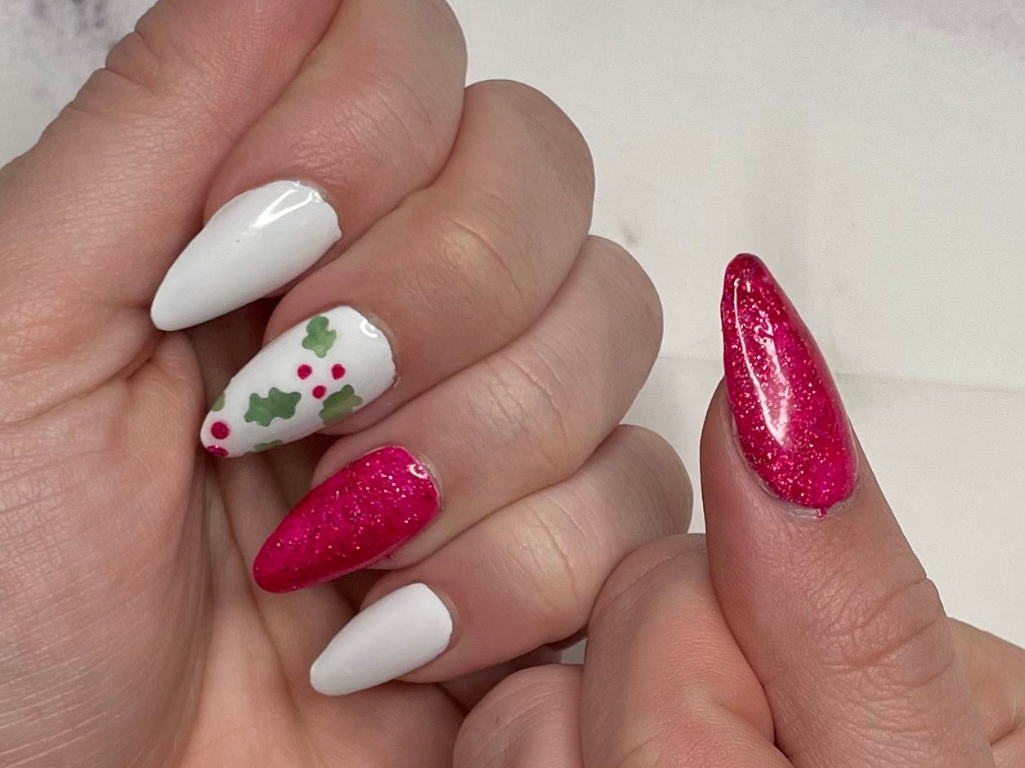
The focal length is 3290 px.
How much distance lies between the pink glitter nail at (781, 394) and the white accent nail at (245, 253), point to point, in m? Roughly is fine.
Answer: 0.06
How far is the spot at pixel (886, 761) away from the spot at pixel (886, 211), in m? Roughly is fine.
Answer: 0.09
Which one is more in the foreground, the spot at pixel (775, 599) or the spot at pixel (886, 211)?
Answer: spot at pixel (775, 599)
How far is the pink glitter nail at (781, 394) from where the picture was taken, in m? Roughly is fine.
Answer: 0.33
